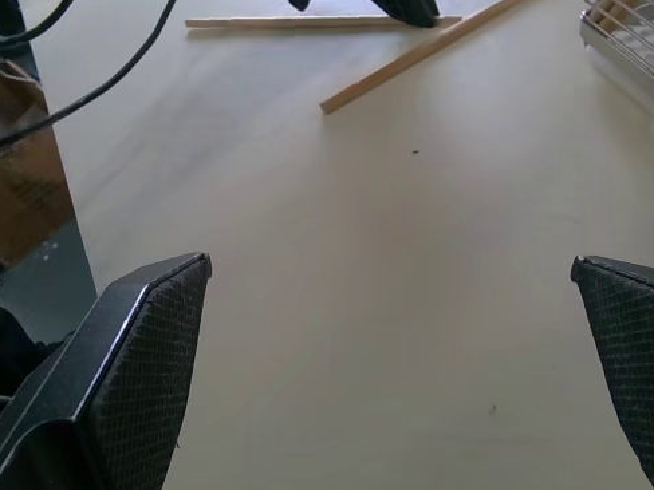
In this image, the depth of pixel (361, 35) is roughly 15.2 inches.
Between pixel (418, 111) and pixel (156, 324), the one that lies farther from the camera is pixel (418, 111).
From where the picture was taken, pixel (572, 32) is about 13.0 inches away.
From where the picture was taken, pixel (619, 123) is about 10.9 inches away.
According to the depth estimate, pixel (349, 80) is 14.1 inches from the camera.
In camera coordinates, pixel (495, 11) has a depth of 14.2 inches.
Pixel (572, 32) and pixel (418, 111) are 4.4 inches apart.
